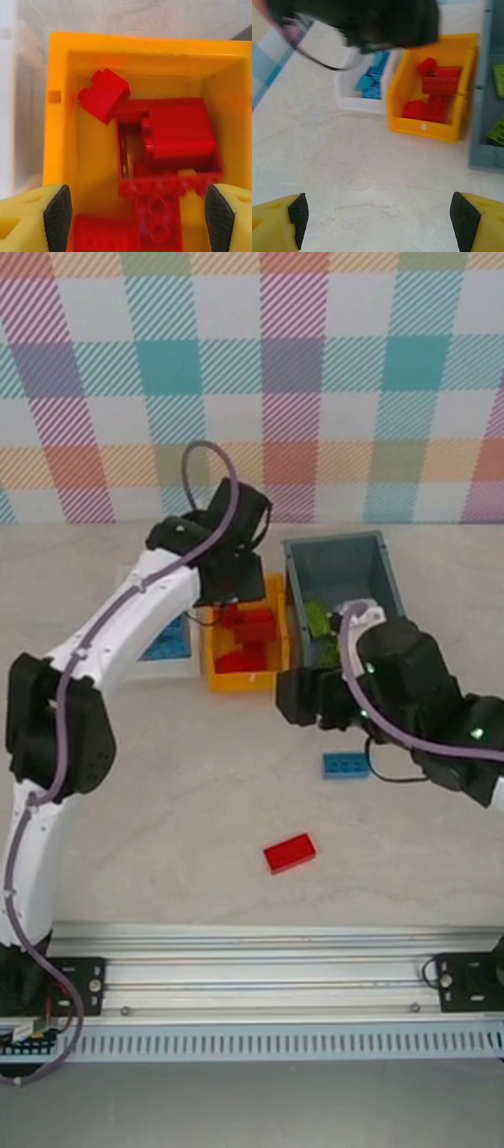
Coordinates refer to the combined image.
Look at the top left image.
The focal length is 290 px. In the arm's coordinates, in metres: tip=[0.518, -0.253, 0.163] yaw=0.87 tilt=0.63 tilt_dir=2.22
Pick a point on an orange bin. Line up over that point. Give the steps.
Orange bin: at (148, 48)
Spot straight below the gripper: (116, 170)
Error right in the picture ≈ 0.014 m
Error up in the picture ≈ 0.067 m
Picture right, in the arm's axes = (cos(yaw), sin(yaw)) = (cos(0.87), sin(0.87)) = (0.645, 0.764)
Picture up, in the arm's axes = (-sin(yaw), cos(yaw)) = (-0.764, 0.645)
Move = error right · picture right + error up · picture up = 0.014 · (0.645, 0.764) + 0.067 · (-0.764, 0.645) = (-0.042, 0.054) m
New position = tip + move = (0.518, -0.253) + (-0.042, 0.054) = (0.476, -0.199) m
Distance to move = √((-0.042)² + 0.054²) = 0.068 m
Lined up already (within 0.02 m)? 0.068 ≥ 0.02, so no
